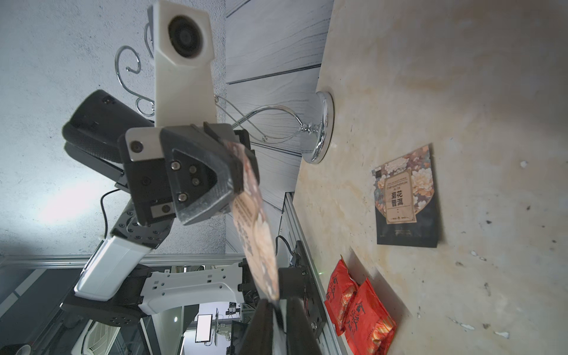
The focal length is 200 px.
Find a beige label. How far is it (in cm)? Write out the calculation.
Position in the image: (399, 198)
Edges: (384, 199), (413, 196)
Span in the image = √((413 - 384)² + (199 - 196)²) = 29 px
Actual span ≈ 3.3 cm
Depth = focal length × actual span / span in the image = 200 × 3.3 / 29 = 22.8 cm
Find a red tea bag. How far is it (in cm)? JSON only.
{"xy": [369, 326], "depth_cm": 22.3}
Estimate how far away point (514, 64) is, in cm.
13.0
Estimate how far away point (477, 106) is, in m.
0.149
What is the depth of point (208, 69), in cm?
14.5
